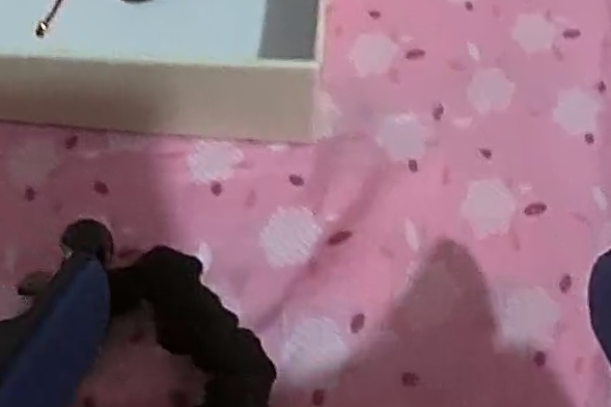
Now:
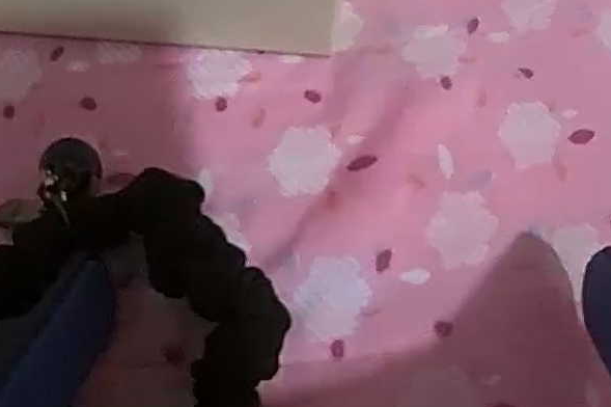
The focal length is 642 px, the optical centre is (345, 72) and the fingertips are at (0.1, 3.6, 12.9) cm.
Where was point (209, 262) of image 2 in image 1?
[207, 324]
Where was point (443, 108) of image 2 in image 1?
[411, 187]
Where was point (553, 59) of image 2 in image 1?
[511, 139]
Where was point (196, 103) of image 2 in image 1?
[195, 187]
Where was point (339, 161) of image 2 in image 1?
[319, 236]
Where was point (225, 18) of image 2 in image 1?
[218, 111]
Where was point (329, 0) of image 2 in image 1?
[309, 97]
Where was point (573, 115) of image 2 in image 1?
[527, 190]
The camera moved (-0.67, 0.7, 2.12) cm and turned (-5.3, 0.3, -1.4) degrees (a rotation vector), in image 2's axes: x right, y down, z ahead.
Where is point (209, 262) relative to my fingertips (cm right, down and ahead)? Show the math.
Match in image 1: (207, 324)
Lens distortion: too large to triangulate
Depth ~ 10.8 cm
Right of the camera ~ -2.4 cm
Down from the camera ~ 3.3 cm
From the fingertips = (right, down, depth) - fingertips = (-2.4, 3.3, 10.8) - (0.1, 3.6, 12.9) = (-2.5, -0.3, -2.1) cm
Between the fingers? maybe
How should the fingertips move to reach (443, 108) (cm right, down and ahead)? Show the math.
Match in image 1: (411, 187)
Lens distortion: small
With the camera's turn undone = (411, 187) rotated by (5.3, -0.3, 1.4) degrees = (405, 128)
Shift in x = 405 - 443 = -38 px
Pixels from centre = 405 - 345 = 60 px
Depth = (focal length * move right - pixels from centre * move ahead) / shift = (642 * (-0.67) - 60 * 2.12) / (-38) = (-430.14 - 127.2) / (-38) = -557.34 / (-38) = 14.7 cm
Right of the camera = (x - centre x) * depth / focal length = (443 - 345) * 14.7 / 642 = 2.2 cm
Down from the camera = (y - centre y) * depth / focal length = (108 - 72) * 14.7 / 642 = 0.8 cm
From the fingertips = (right, down, depth) - fingertips = (2.2, 0.8, 14.7) - (0.1, 3.6, 12.9) = (2.1, -2.8, 1.8) cm
Between the fingers? no
